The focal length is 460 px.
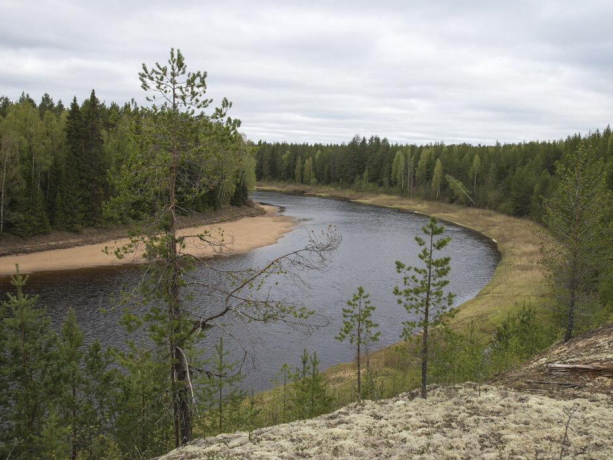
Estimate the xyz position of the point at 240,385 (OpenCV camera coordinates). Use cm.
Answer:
(-313, 740, 2166)

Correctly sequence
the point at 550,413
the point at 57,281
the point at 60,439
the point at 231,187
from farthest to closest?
the point at 231,187, the point at 57,281, the point at 60,439, the point at 550,413

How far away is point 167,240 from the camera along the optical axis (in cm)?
1079

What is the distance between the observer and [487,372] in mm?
17294

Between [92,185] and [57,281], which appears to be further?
[92,185]

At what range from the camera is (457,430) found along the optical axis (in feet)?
34.0

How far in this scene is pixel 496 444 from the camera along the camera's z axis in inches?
370

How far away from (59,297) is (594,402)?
34.9 m

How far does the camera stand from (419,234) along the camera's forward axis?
68.4 meters

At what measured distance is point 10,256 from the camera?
155 ft

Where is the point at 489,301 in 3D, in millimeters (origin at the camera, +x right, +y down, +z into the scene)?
(14003, 5463, 34526)

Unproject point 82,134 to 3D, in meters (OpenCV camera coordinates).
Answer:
(-28.22, -12.02, 58.27)

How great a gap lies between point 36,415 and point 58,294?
2399 centimetres

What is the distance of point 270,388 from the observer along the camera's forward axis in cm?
2265

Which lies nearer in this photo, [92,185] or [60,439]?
[60,439]

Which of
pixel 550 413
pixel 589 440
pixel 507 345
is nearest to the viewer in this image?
pixel 589 440

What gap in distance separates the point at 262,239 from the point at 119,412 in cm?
4555

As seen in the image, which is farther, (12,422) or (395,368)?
(395,368)

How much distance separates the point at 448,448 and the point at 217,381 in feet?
37.3

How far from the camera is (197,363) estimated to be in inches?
559

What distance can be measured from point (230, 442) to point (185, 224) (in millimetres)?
5309

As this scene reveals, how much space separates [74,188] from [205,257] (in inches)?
822

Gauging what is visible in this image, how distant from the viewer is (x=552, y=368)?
14.5 meters
